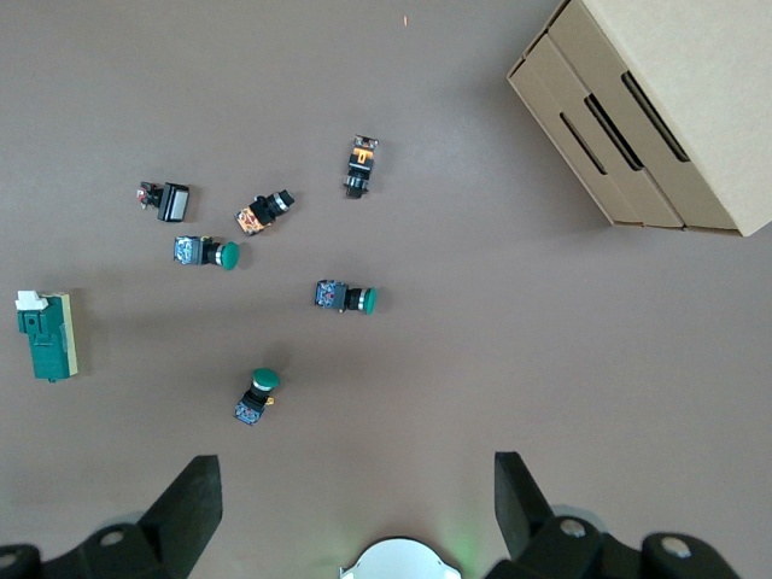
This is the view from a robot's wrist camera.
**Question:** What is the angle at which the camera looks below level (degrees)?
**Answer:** roughly 80°

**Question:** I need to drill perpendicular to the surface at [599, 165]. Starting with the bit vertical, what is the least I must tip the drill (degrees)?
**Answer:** roughly 89°

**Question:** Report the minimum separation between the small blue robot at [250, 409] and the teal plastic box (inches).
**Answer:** roughly 9.5 in

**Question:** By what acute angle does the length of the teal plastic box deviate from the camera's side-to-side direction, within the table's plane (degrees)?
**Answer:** roughly 89°

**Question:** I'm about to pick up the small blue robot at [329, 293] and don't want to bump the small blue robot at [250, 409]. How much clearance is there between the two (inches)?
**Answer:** roughly 4.7 in

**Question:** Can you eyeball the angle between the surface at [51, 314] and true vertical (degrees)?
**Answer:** roughly 11°

